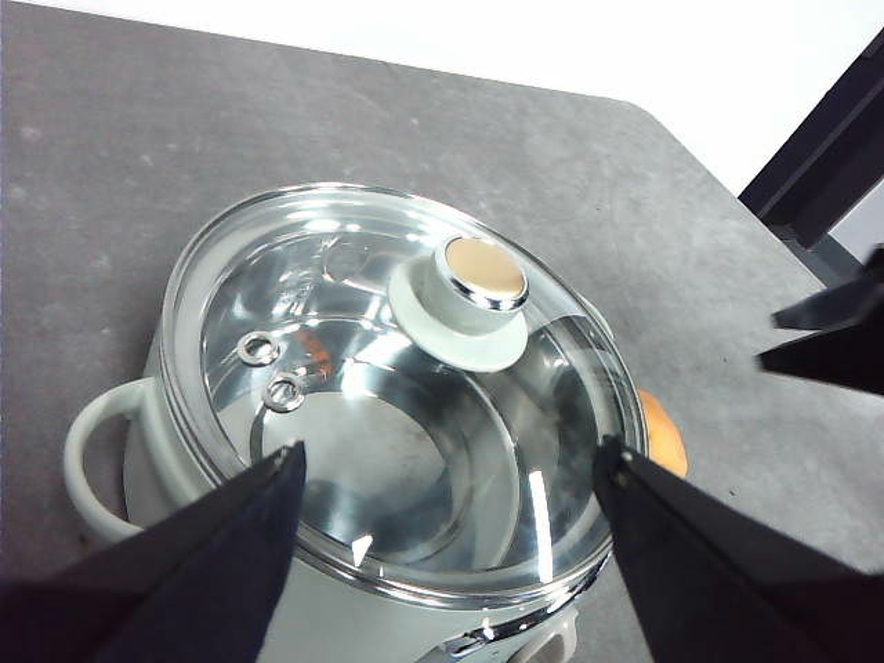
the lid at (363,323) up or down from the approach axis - down
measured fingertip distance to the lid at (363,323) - 0.275 m
